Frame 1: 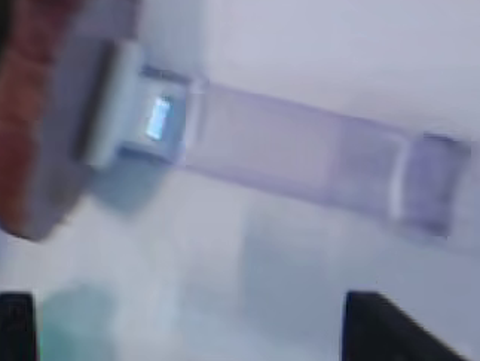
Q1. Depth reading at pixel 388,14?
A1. 26 cm.

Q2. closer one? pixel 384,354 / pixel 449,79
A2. Pixel 384,354.

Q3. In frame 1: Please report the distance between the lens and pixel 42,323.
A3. 27 cm.

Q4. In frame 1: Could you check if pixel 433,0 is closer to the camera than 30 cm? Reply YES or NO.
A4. YES.

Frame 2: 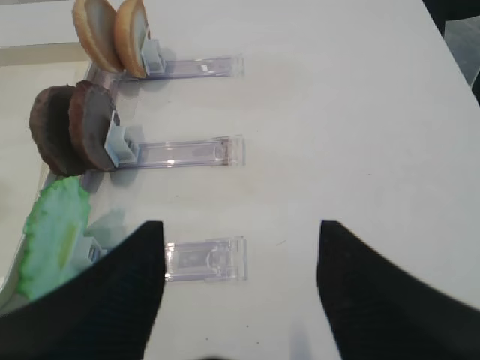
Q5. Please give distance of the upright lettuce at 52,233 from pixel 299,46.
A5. 39 cm.

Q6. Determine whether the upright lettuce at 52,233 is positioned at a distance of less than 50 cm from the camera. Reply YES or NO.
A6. YES.

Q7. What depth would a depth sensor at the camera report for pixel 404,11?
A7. 55 cm.

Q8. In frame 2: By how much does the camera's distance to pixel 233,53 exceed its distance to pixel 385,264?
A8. 43 cm.

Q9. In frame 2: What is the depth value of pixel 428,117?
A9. 42 cm.

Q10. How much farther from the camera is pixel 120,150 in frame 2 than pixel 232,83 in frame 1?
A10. 13 cm.

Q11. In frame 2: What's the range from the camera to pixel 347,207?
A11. 36 cm.

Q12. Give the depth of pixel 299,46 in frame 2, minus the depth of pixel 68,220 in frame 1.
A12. 25 cm.

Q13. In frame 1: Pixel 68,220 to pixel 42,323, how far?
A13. 4 cm.

